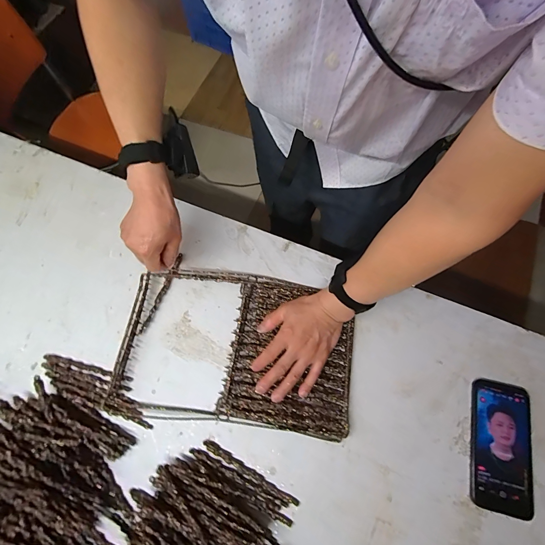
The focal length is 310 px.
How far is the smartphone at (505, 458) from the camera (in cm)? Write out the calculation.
Edge pixels: (502, 382), (502, 514)
Real size parallel to the image plane ~ 19.0 cm
Apparent size = 514 - 382 = 132 px
Distance = focal length * real size / apparent size = 310 * 19.0 / 132 = 44.6 cm
